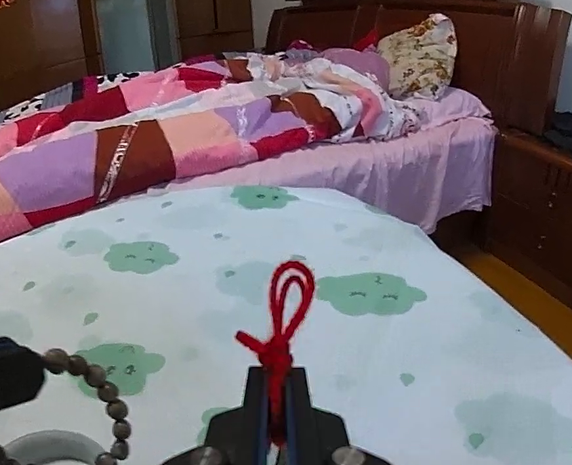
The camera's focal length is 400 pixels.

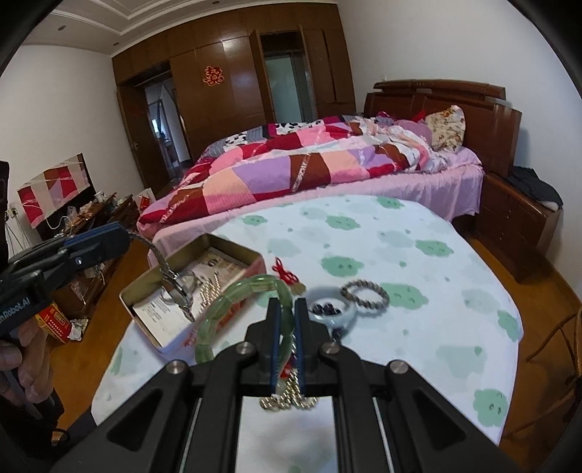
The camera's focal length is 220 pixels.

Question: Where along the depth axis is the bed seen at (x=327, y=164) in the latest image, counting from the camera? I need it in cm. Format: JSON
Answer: {"result_cm": 95.6}

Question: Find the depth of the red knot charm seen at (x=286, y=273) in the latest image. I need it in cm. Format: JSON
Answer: {"result_cm": 33.4}

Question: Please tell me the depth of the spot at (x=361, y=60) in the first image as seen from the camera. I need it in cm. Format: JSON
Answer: {"result_cm": 137.6}

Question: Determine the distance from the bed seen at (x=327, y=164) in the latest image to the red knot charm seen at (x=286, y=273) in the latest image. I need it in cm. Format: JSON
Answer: {"result_cm": 77.6}

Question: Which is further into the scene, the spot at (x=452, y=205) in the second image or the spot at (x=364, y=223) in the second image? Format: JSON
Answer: {"result": "spot at (x=452, y=205) in the second image"}

